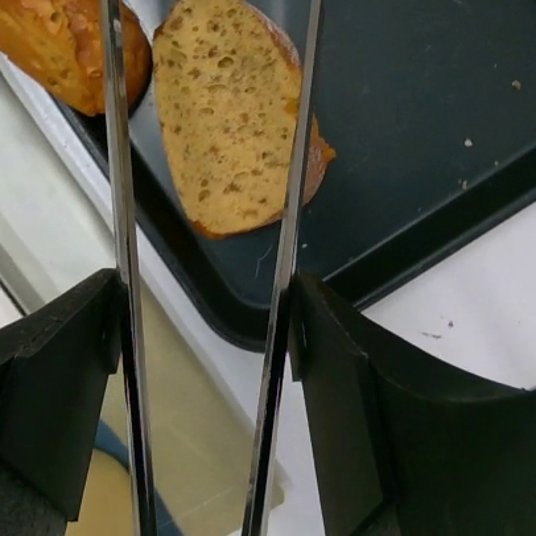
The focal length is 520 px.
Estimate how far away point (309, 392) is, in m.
0.124
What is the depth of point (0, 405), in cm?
7.5
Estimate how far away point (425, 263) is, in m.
0.246
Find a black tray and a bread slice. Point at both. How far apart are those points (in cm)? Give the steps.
Black tray: pixel (475, 83), depth ≈ 25.4 cm
Bread slice: pixel (227, 66), depth ≈ 23.4 cm
Difference across the image ≈ 12.3 cm
Depth difference = 25.4 - 23.4 = 2.0 cm
Total distance = √(difference across the image² + depth difference²) = √(12.3² + 2.0²) = 12.5 cm
